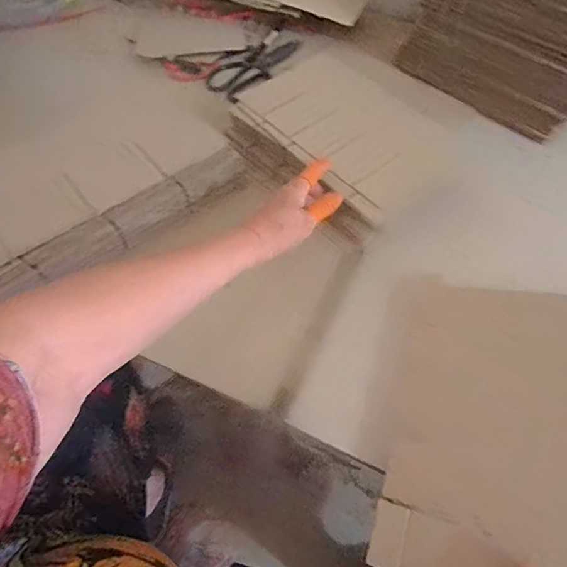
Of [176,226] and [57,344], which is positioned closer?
[57,344]

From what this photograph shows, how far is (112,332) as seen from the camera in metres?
0.307

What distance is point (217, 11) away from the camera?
791mm

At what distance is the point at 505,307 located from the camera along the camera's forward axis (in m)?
0.441

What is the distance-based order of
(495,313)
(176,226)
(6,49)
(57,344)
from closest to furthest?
1. (57,344)
2. (495,313)
3. (176,226)
4. (6,49)

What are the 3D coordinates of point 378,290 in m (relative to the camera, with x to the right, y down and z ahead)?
(0.115, 0.009, 0.509)

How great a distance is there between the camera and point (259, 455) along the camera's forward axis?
2.643 ft

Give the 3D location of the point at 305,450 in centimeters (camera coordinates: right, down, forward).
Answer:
(4.3, 31.0, 79.3)

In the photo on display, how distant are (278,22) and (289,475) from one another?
33.51 inches

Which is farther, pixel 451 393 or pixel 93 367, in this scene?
pixel 451 393

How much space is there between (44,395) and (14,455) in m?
0.048

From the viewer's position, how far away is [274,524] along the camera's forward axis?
0.744 meters

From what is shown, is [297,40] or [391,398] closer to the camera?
[391,398]

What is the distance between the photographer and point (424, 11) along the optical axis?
0.640m

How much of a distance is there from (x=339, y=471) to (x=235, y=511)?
0.199 metres

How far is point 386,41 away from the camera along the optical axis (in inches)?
30.42

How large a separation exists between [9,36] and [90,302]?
27.09 inches

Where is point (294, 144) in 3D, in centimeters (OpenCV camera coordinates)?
(1.5, -17.9, 54.8)

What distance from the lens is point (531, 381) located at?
15.94 inches

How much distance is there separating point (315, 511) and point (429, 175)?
22.95 inches

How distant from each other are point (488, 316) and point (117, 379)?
0.402 meters

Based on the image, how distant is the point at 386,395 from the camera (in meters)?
0.479

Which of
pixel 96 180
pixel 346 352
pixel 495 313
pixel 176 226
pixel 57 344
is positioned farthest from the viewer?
pixel 96 180
